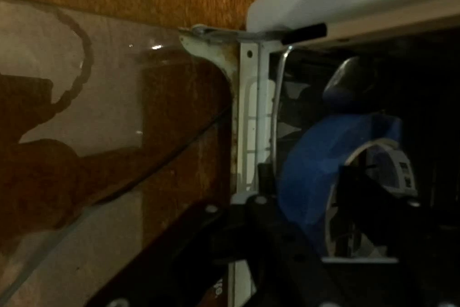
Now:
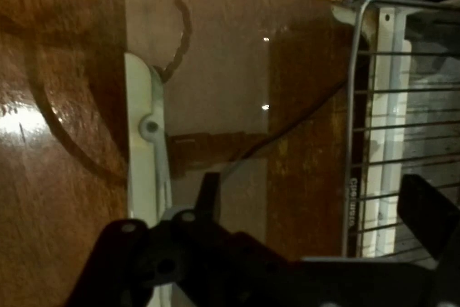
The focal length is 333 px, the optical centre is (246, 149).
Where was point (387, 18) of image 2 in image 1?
[249, 54]
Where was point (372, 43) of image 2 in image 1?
[233, 81]
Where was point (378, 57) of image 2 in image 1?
[241, 97]
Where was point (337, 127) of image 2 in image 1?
[205, 176]
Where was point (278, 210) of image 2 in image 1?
hidden
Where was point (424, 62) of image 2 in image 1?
[298, 103]
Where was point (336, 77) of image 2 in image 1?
[201, 118]
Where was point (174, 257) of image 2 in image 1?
on the gripper
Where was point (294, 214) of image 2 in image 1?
hidden
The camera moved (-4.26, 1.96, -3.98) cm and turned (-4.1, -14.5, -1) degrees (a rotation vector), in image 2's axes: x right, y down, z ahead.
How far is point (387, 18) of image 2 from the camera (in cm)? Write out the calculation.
Same point in image 1: (249, 54)
Lens distortion: small
Corrected for the turn = (249, 54) rotated by (4.1, 14.5, 1) degrees = (339, 24)
Disparity in x = 339 − 387 = -48 px
Pixels from centre = 339 − 246 = 93 px
Depth = (focal length × move right − pixels from centre × move ahead) ÷ disparity = (333 × (-4.26) − 93 × (-3.98)) ÷ (-48) = (-1418.58 − (-370.14)) ÷ (-48) = -1048.44 ÷ (-48) = 21.8 cm
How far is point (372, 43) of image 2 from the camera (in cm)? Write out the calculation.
Same point in image 1: (233, 81)
Lens distortion: small
Corrected for the turn = (233, 81) rotated by (4.1, 14.5, 1) degrees = (320, 54)
Disparity in x = 320 − 372 = -52 px
Pixels from centre = 320 − 246 = 74 px
Depth = (focal length × move right − pixels from centre × move ahead) ÷ disparity = (333 × (-4.26) − 74 × (-3.98)) ÷ (-52) = (-1418.58 − (-294.52)) ÷ (-52) = -1124.06 ÷ (-52) = 21.6 cm
